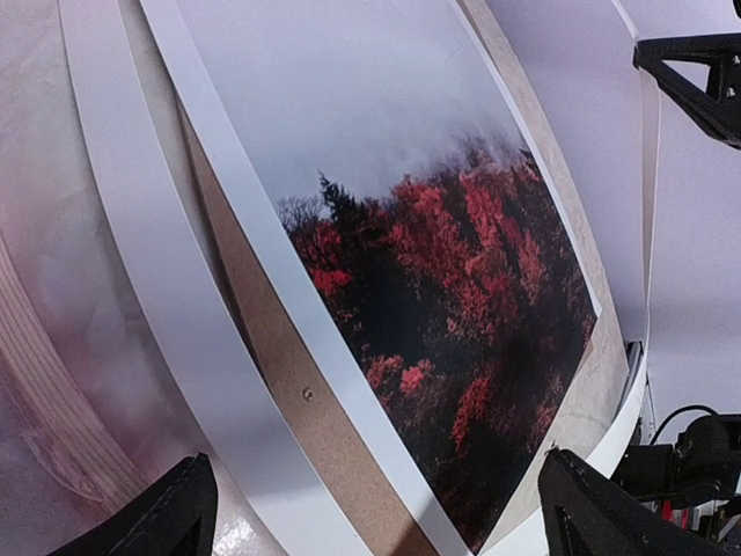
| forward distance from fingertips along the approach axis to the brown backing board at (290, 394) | 5.0 cm |
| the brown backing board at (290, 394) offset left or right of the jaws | left 3.1 cm |
